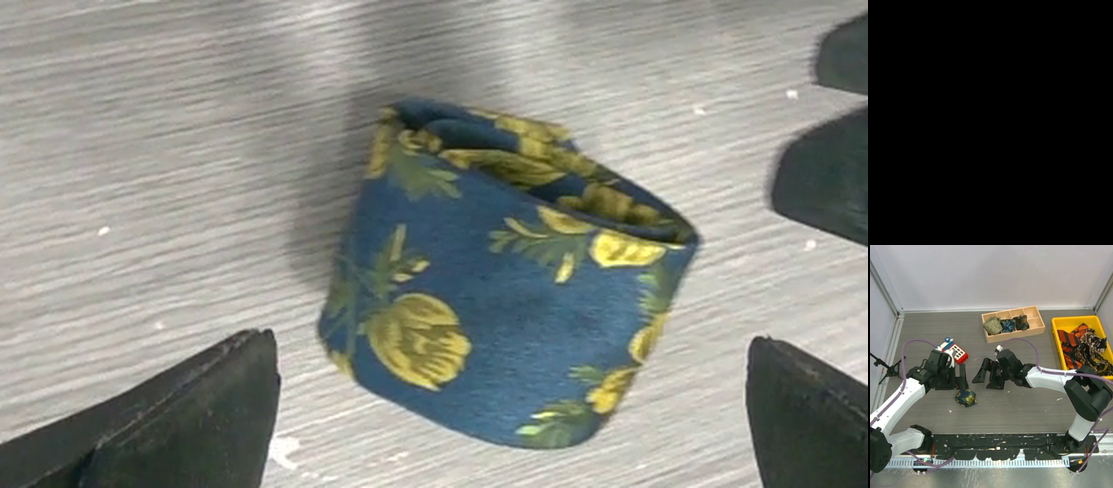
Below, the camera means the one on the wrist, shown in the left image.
grip width for the coil at x=507, y=274 (mm): 80
the coil at x=507, y=274 observed depth (mm): 186
